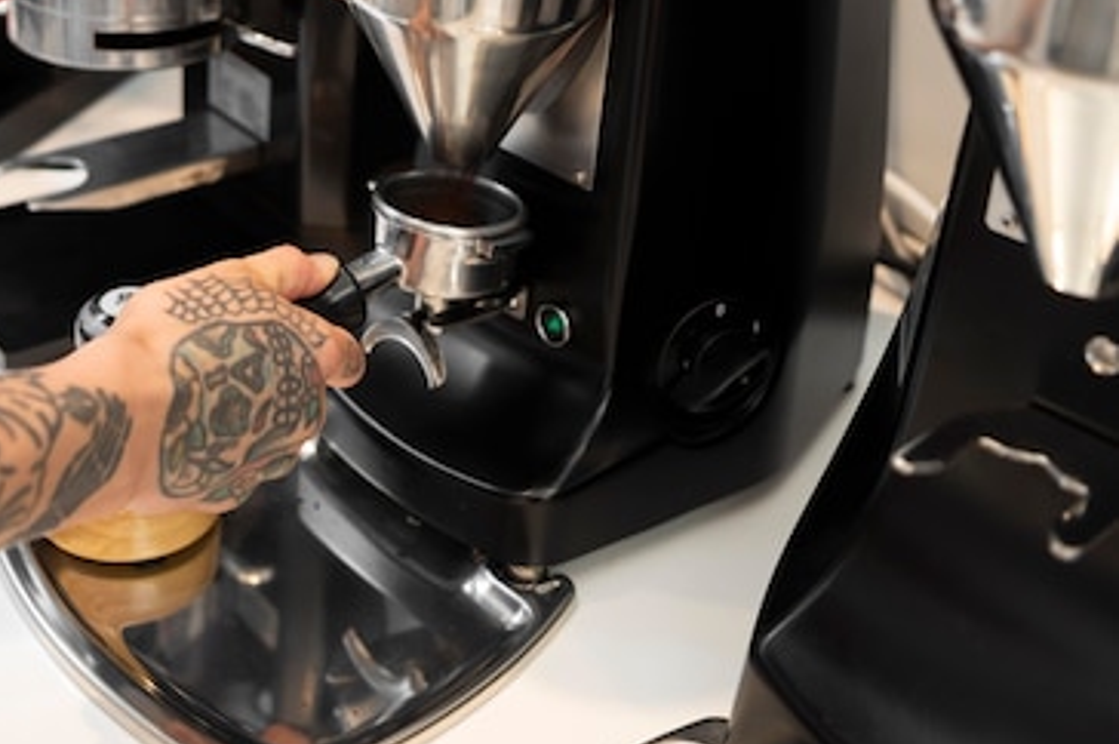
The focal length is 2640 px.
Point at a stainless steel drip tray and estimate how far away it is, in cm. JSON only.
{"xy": [290, 634], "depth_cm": 98.0}
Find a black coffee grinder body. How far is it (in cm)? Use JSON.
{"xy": [680, 173], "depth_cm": 98.0}
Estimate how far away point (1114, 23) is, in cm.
69.5
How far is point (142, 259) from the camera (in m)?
1.192
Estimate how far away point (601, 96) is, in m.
0.975
